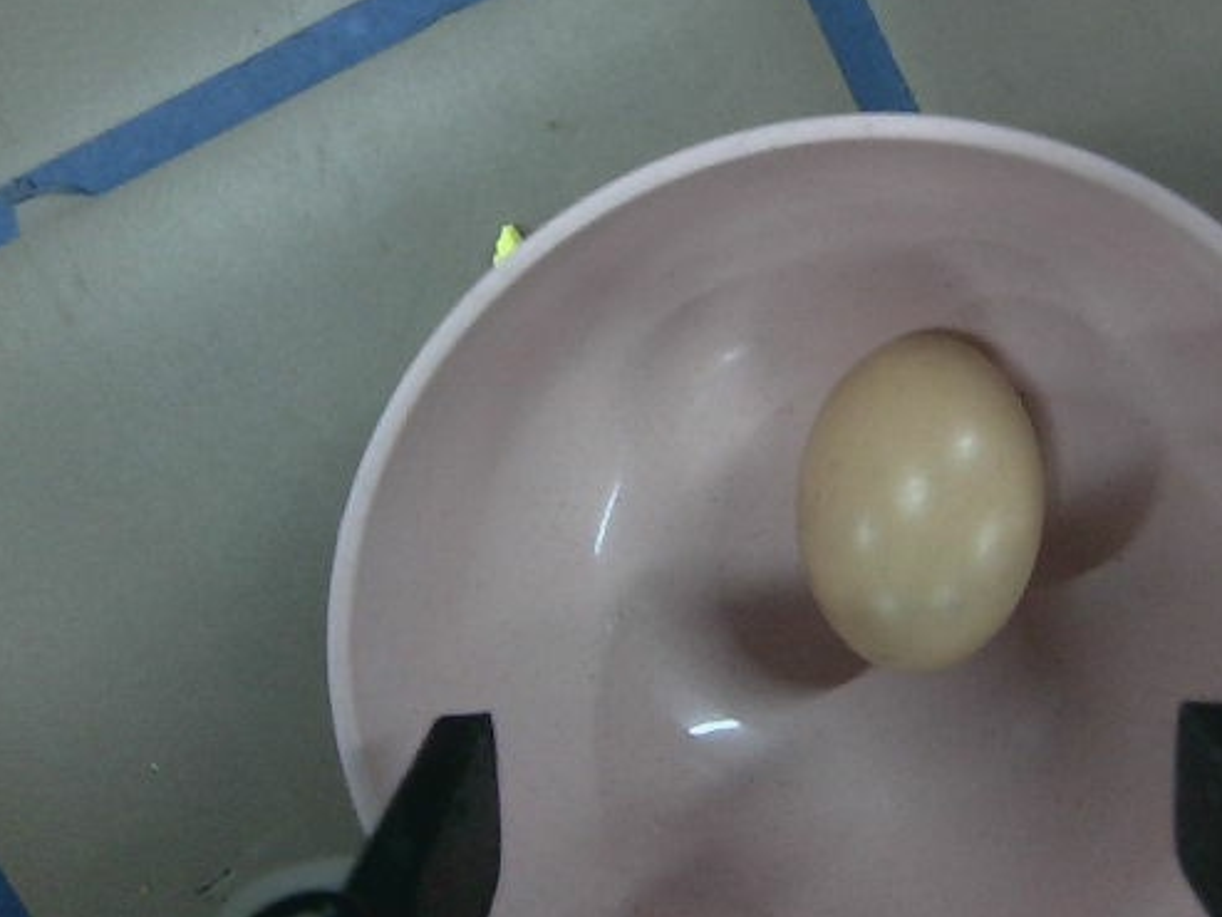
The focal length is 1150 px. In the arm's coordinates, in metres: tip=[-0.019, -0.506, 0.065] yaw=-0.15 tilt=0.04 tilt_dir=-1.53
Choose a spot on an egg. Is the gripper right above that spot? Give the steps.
Egg: at (923, 452)
Spot straight below the gripper: (803, 589)
Gap right in the image ≈ 0.018 m
Gap up in the image ≈ 0.033 m
Image right, in the arm's axes = (cos(yaw), sin(yaw)) = (cos(-0.15), sin(-0.15)) = (0.989, -0.149)
Image up, in the arm's axes = (-sin(yaw), cos(yaw)) = (0.149, 0.989)
Move = gap right * image right + gap up * image up = 0.018 * (0.989, -0.149) + 0.033 * (0.149, 0.989) = (0.023, 0.030) m
Target = tip + move = (-0.019, -0.506) + (0.023, 0.030) = (0.004, -0.476) m
Length of the move = sqrt(0.023^2 + 0.030^2) = 0.038 m
Lined up (within 0.02 m)? 0.038 >= 0.02, so no
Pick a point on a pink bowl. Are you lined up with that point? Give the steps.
Pink bowl: at (571, 561)
Spot straight below the gripper: (803, 589)
Gap right in the image ≈ -0.043 m
Gap up in the image ≈ 0.009 m
Image right, in the arm's axes = (cos(yaw), sin(yaw)) = (cos(-0.15), sin(-0.15)) = (0.989, -0.149)
Image up, in the arm's axes = (-sin(yaw), cos(yaw)) = (0.149, 0.989)
Move = gap right * image right + gap up * image up = -0.043 * (0.989, -0.149) + 0.009 * (0.149, 0.989) = (-0.041, 0.015) m
Target = tip + move = (-0.019, -0.506) + (-0.041, 0.015) = (-0.060, -0.491) m
Length of the move = sqrt((-0.041)^2 + 0.015^2) = 0.044 m
Lined up (within 0.02 m)? 0.044 >= 0.02, so no
